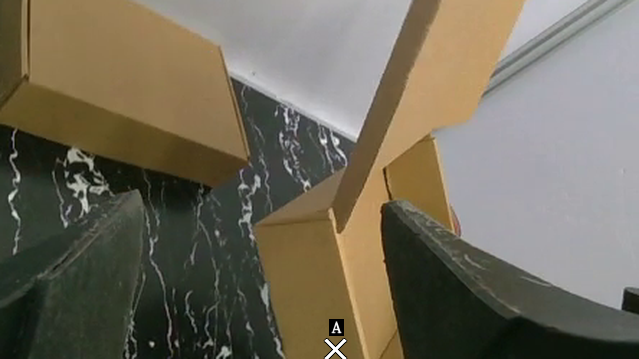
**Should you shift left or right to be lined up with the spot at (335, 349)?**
right

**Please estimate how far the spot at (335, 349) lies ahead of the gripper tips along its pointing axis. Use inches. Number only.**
1.8

